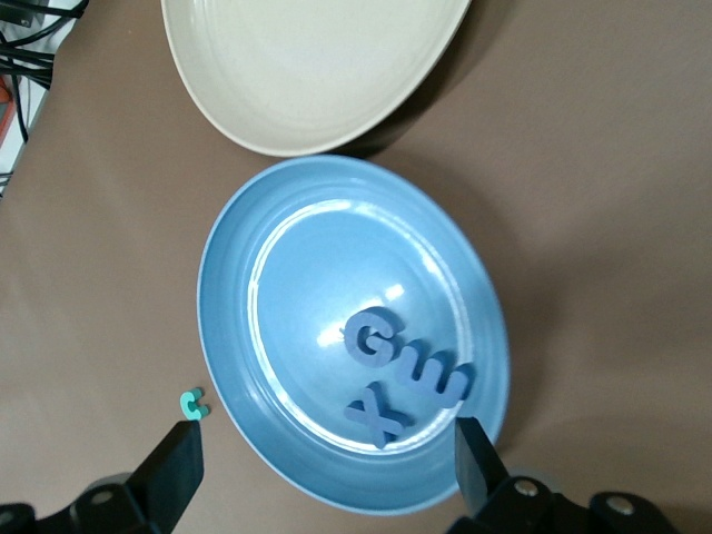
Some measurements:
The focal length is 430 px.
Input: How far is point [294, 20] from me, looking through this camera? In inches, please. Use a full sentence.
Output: Relative to the camera, point [294, 20] sits at a depth of 9.3 in.
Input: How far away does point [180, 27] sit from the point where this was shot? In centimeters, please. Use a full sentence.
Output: In this image, the depth of point [180, 27] is roughly 25.5 cm.
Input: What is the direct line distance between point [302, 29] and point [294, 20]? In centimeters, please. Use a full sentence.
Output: Measured in 3D, the distance from point [302, 29] to point [294, 20] is 0.8 cm.
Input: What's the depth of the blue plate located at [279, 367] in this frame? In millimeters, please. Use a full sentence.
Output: The blue plate located at [279, 367] lies at roughly 282 mm from the camera.
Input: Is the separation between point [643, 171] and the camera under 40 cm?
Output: yes
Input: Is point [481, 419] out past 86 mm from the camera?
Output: yes
